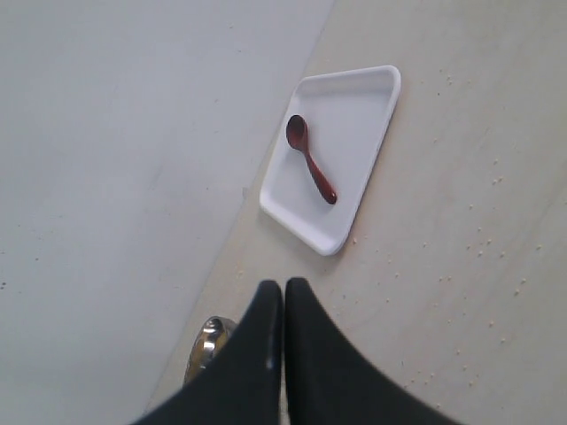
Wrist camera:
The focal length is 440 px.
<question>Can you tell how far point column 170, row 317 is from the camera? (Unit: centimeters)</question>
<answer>Roughly 81.8 centimeters.</answer>
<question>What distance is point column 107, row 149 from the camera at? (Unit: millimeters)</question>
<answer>Roughly 640 millimeters.</answer>
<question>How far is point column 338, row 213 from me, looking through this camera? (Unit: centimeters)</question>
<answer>Roughly 44.8 centimeters.</answer>
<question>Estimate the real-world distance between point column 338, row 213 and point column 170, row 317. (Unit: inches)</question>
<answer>Roughly 19.7 inches.</answer>
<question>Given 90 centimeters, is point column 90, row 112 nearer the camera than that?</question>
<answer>Yep.</answer>
